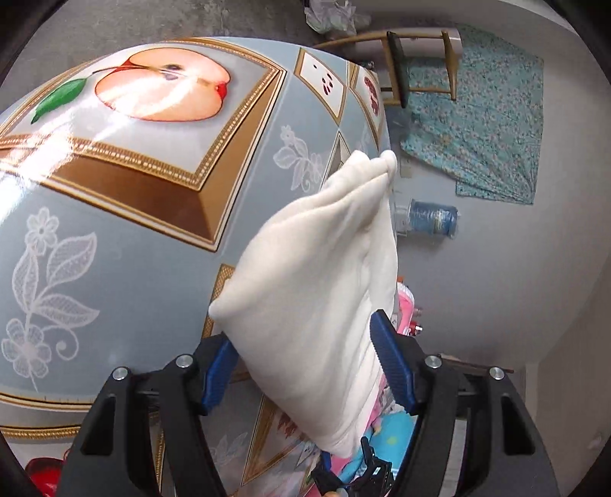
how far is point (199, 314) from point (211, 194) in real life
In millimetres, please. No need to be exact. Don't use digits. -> Fifty-seven millimetres
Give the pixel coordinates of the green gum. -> No green gum in view
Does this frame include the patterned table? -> Yes
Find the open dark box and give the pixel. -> Not visible
